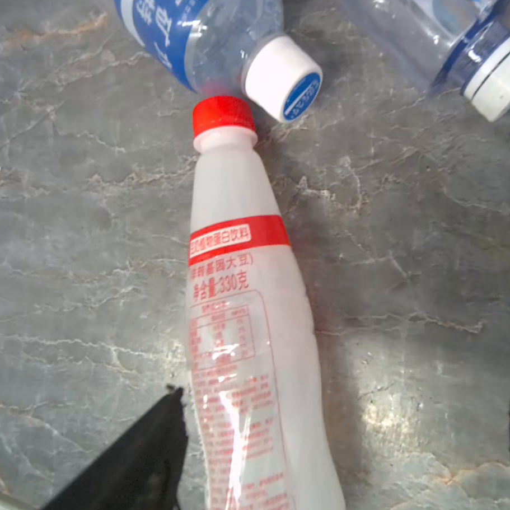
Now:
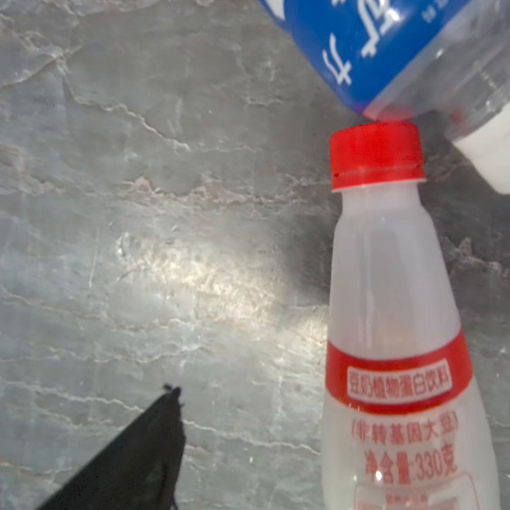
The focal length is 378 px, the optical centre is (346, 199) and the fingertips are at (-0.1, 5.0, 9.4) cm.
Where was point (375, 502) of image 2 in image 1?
[197, 314]
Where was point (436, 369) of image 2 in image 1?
[238, 229]
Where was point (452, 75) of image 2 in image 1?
[234, 54]
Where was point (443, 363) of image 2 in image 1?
[244, 226]
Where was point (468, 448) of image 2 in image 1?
[259, 276]
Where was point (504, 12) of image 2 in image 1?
[246, 15]
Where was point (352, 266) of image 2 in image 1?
[199, 183]
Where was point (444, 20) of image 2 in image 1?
[191, 17]
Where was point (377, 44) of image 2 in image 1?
[168, 37]
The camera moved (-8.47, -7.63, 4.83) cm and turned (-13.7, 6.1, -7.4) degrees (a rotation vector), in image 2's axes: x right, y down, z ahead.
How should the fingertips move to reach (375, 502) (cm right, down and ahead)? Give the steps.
Same point in image 1: (197, 314)
Lens distortion: small
Corrected for the turn = (197, 314) rotated by (13.7, -6.1, 7.4) degrees = (147, 201)
Shift in y = 201 - 502 = -301 px
Pixels from centre = 201 - 199 = 2 px
Depth = (focal length * move down - pixels from centre * move ahead) / shift = (378 * (-7.63) - 2 * 4.83) / (-301) = (-2884.14 - 9.66) / (-301) = -2893.8 / (-301) = 9.6 cm
Right of the camera ≈ 0.7 cm
Down from the camera ≈ 7.2 cm
From the fingertips = (right, down, depth) - fingertips = (0.7, 7.2, 9.6) - (-0.1, 5.0, 9.4) = (0.8, 2.2, 0.2) cm
Would closing now pinch that exact spot? no
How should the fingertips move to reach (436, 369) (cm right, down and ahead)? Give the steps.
Same point in image 1: (238, 229)
Lens distortion: small
Corrected for the turn = (238, 229) rotated by (13.7, -6.1, 7.4) degrees = (194, 120)
Shift in y = 120 - 369 = -249 px
Pixels from centre = 120 - 199 = -79 px
Depth = (focal length * move down - pixels from centre * move ahead) / shift = (378 * (-7.63) - (-79) * 4.83) / (-249) = (-2884.14 - (-381.57)) / (-249) = -2502.57 / (-249) = 10.1 cm
Right of the camera ≈ 2.4 cm
Down from the camera ≈ 4.2 cm
From the fingertips = (right, down, depth) - fingertips = (2.4, 4.2, 10.1) - (-0.1, 5.0, 9.4) = (2.5, -0.8, 0.7) cm
Would closing now pinch that exact spot? maybe
